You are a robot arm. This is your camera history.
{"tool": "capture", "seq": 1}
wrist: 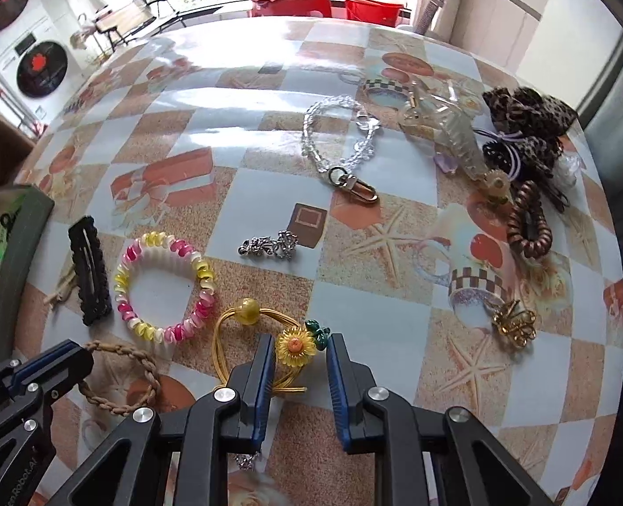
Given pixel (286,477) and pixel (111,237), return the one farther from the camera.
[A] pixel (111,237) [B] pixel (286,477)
A
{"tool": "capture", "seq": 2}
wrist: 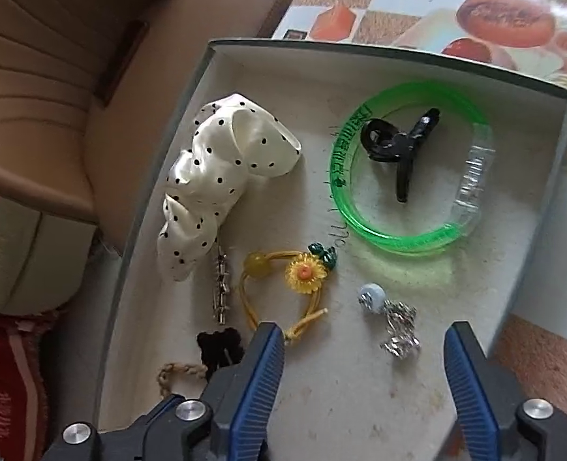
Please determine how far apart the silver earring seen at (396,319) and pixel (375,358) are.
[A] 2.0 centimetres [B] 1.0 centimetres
A
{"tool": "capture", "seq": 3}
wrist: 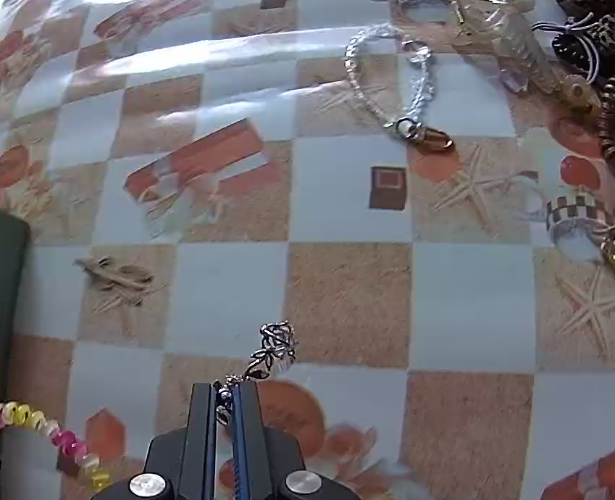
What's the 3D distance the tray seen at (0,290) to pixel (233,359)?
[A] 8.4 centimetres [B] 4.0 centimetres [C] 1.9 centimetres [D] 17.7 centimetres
D
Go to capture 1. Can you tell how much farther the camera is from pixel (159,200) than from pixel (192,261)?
2.4 centimetres
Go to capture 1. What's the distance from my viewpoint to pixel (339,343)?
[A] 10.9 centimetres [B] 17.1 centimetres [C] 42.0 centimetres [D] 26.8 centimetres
A
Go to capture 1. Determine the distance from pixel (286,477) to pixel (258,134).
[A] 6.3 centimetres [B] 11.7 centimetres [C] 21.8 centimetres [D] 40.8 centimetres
C
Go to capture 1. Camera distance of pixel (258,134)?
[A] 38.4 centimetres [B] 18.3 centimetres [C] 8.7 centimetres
B
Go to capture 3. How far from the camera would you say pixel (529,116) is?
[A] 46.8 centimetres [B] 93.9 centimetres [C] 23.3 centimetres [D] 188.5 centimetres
C
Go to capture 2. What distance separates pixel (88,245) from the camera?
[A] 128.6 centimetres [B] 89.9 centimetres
A
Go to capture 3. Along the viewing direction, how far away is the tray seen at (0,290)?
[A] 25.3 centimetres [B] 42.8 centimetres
A
